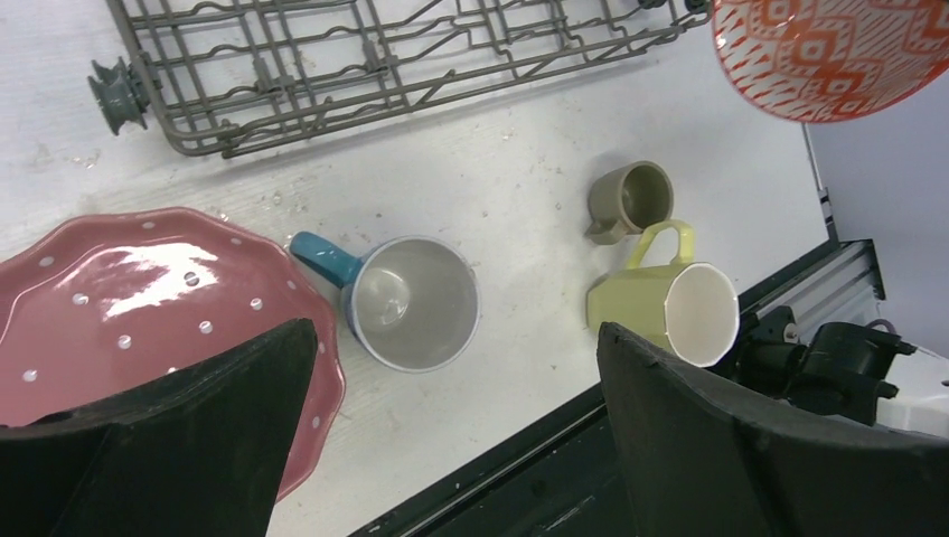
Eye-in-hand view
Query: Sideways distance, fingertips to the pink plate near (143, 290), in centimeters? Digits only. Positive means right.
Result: -18.4
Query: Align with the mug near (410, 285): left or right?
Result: left
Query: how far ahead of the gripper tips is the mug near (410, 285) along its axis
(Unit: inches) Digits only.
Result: 6.1
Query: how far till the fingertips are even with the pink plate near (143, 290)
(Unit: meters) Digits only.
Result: 0.083
